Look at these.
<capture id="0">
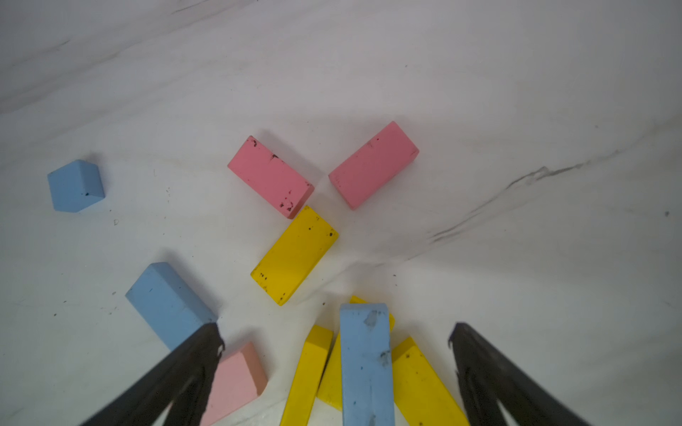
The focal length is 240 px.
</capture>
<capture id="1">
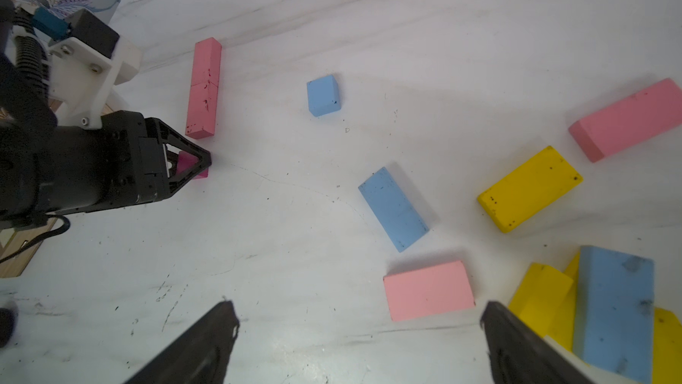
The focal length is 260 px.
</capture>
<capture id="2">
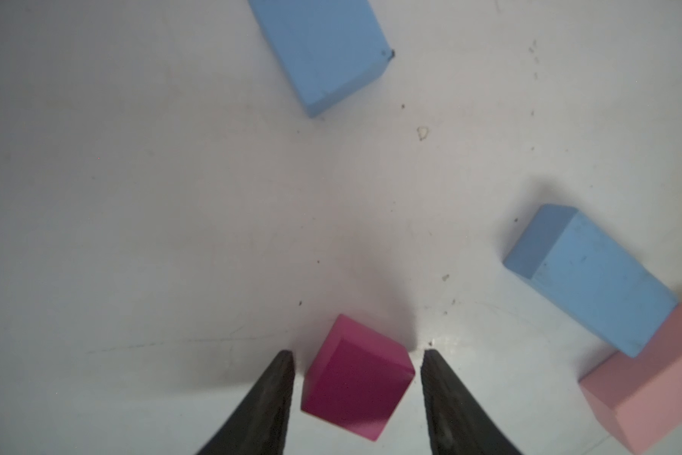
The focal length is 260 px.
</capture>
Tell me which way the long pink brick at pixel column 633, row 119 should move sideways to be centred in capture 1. left
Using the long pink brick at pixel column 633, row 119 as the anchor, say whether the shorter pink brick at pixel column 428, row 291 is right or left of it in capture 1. left
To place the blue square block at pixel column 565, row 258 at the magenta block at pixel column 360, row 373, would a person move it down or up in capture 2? down
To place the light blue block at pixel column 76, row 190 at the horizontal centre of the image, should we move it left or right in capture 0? right
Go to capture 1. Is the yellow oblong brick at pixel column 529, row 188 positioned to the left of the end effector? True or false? false
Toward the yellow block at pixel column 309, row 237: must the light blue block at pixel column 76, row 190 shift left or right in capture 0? right
